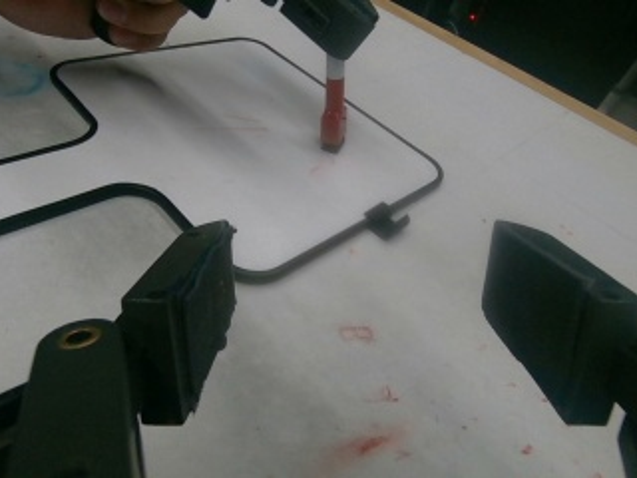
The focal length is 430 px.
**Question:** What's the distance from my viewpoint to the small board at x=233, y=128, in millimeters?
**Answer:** I'd say 254 mm.

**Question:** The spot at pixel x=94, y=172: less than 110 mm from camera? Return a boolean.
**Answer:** False

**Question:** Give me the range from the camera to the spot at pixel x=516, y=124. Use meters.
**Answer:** Roughly 0.35 m from the viewpoint.

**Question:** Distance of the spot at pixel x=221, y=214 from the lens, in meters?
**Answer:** It's 0.20 m away.

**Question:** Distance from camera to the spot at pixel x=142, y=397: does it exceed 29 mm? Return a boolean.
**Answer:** True

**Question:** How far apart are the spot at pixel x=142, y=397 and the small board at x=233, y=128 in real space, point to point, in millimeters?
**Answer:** About 206 mm apart.

